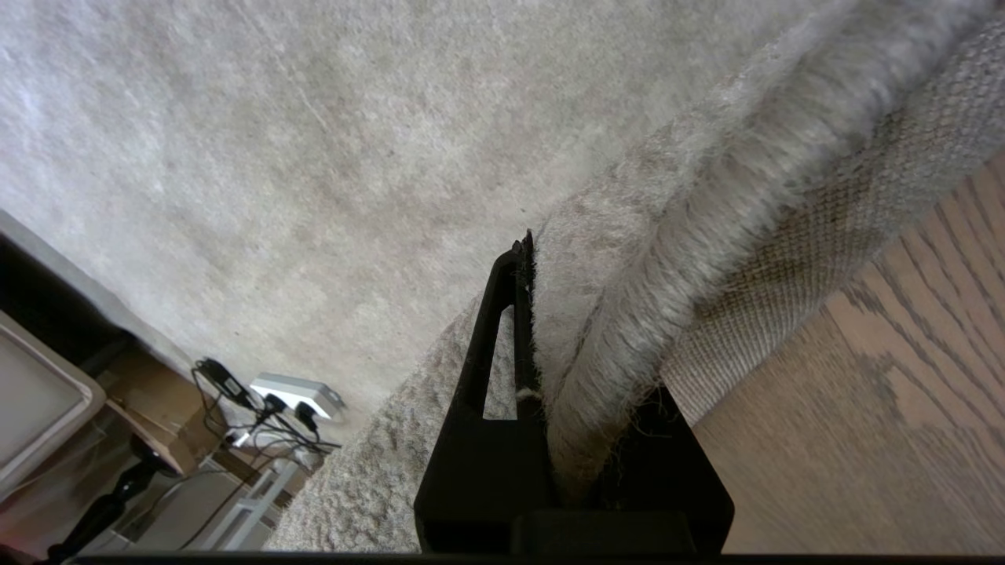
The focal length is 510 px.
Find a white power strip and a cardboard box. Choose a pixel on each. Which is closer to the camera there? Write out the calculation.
White power strip: pixel (294, 389), depth ≈ 80.3 cm
Cardboard box: pixel (155, 397), depth ≈ 114.2 cm
Comparison: 80.3 < 114.2
Closer to the camera: white power strip
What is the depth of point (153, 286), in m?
0.84
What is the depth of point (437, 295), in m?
0.47
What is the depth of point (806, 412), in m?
0.37
